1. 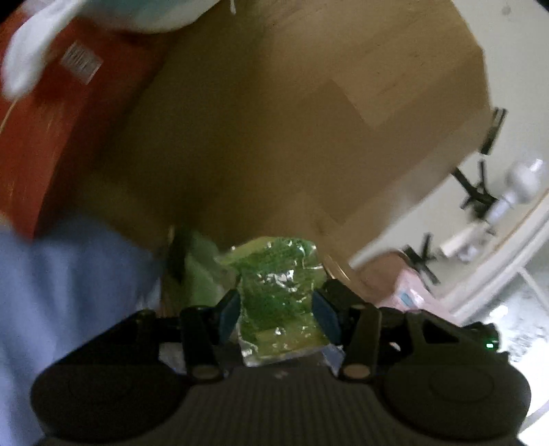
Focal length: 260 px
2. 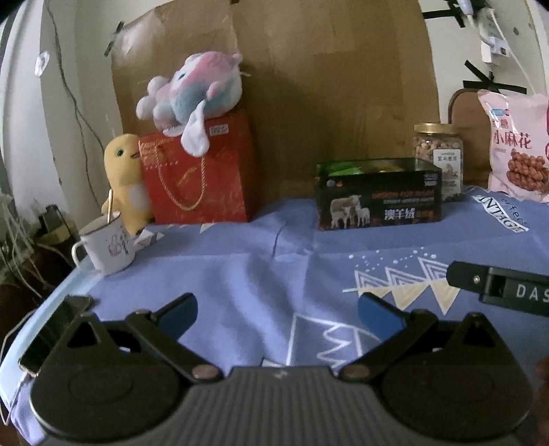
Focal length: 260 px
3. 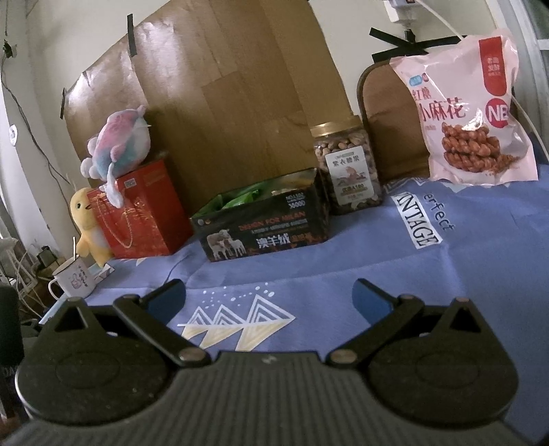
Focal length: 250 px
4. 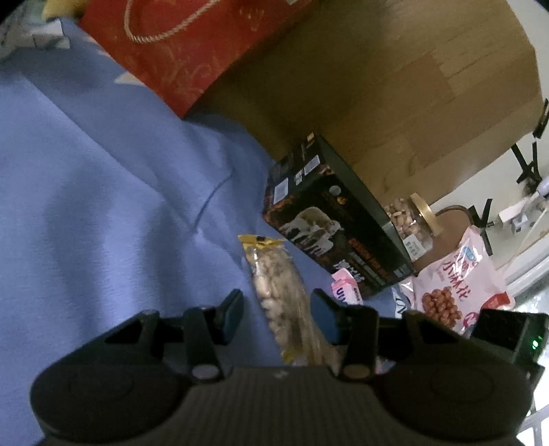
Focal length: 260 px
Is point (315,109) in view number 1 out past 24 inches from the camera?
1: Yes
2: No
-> 2
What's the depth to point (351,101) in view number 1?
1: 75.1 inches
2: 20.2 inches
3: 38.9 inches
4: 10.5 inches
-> 4
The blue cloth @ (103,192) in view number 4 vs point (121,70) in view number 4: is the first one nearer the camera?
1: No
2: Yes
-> 2
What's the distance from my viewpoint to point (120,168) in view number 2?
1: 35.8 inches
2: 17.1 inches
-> 2
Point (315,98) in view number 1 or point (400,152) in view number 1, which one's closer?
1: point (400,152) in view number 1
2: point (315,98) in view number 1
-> 2
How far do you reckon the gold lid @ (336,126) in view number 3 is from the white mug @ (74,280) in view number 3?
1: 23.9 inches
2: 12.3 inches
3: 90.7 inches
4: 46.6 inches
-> 1
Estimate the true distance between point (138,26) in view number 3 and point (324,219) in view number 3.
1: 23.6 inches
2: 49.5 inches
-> 1
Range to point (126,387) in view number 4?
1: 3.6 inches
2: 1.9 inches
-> 2
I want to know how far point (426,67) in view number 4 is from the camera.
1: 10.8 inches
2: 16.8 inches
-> 1
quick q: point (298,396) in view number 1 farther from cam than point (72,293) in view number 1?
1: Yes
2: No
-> 2
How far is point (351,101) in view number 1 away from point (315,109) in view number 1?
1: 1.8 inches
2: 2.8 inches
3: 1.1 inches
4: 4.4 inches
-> 1
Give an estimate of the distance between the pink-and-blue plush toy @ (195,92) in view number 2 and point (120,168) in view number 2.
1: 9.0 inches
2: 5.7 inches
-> 1
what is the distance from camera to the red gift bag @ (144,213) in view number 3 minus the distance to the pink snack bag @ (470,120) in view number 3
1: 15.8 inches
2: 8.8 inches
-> 2
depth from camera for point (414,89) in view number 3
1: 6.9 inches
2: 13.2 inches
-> 2
